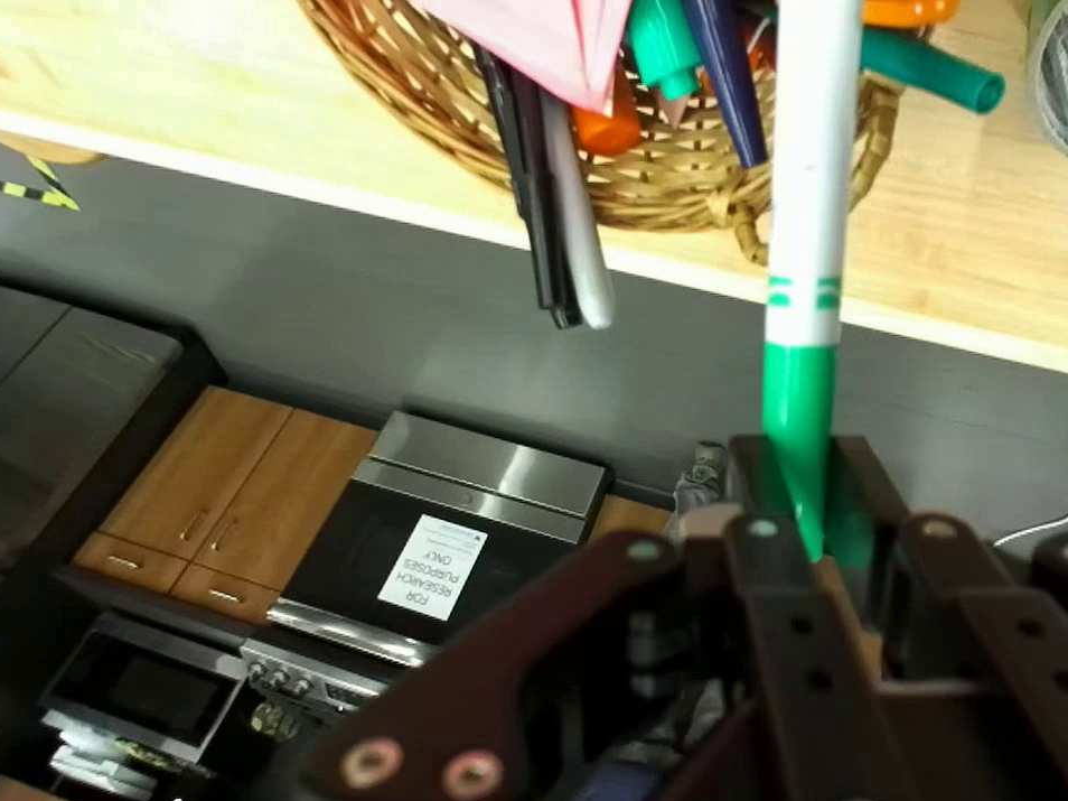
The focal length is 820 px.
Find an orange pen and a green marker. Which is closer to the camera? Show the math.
Orange pen: at (608, 136), depth: about 23.9 cm
Green marker: at (817, 37), depth: about 13.6 cm
Compare the depths: 13.6 < 23.9
Closer to the camera: green marker
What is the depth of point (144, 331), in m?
2.69
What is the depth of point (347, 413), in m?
2.82
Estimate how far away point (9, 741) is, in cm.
229.5
